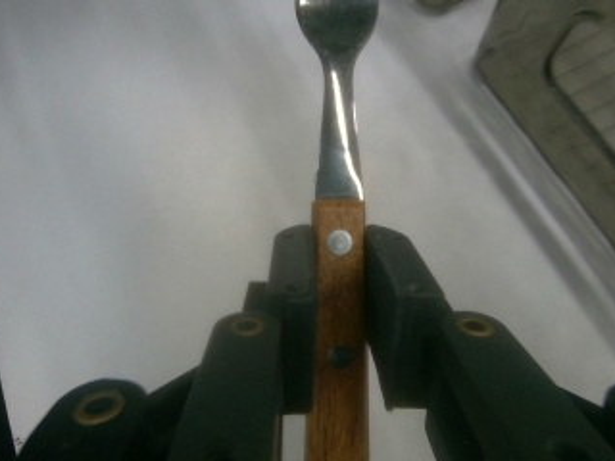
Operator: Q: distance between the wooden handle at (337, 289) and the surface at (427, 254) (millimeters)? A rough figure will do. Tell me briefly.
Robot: Close to 92 millimeters.
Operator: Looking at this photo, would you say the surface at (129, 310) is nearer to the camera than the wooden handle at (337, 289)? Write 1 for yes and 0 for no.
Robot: 0
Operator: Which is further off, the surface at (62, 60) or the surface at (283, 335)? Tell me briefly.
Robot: The more distant is the surface at (62, 60).
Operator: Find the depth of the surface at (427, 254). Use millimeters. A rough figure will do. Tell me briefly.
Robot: It's 169 millimeters away.
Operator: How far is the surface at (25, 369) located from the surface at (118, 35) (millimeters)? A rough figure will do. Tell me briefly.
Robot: 164 millimeters or so.
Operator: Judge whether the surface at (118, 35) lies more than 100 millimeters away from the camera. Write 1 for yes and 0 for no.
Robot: 1
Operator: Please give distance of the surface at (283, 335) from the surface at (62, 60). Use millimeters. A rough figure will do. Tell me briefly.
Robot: Somewhere around 213 millimeters.
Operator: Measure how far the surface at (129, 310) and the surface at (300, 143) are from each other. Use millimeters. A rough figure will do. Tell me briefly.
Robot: Around 102 millimeters.
